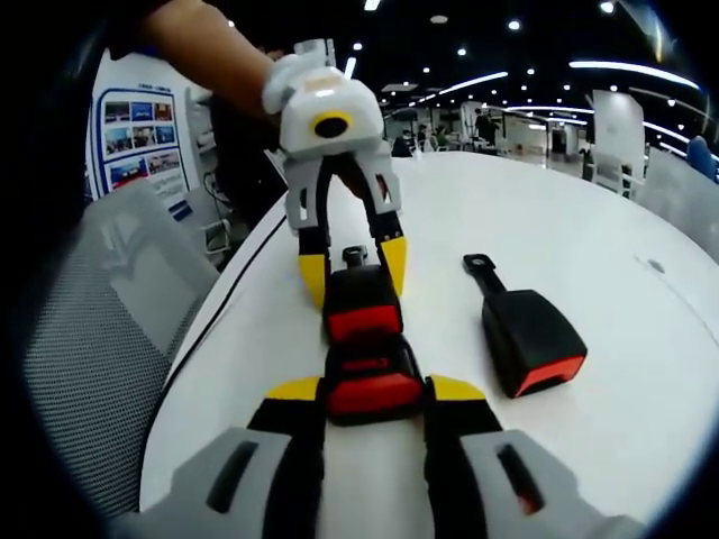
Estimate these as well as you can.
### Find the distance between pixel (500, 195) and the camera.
0.429 m

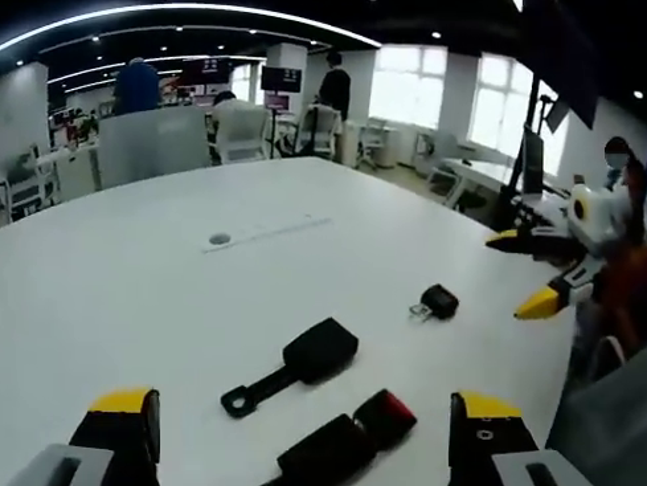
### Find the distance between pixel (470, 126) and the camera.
3.785 m

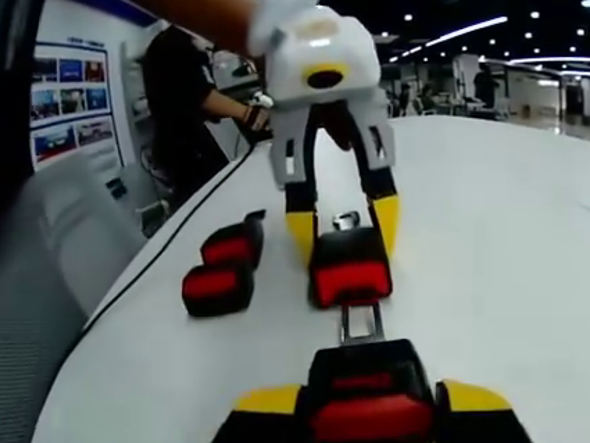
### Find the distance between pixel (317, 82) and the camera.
0.166 m

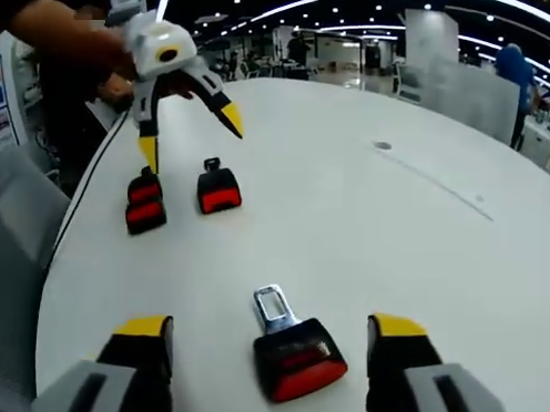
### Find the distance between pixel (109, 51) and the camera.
0.207 m

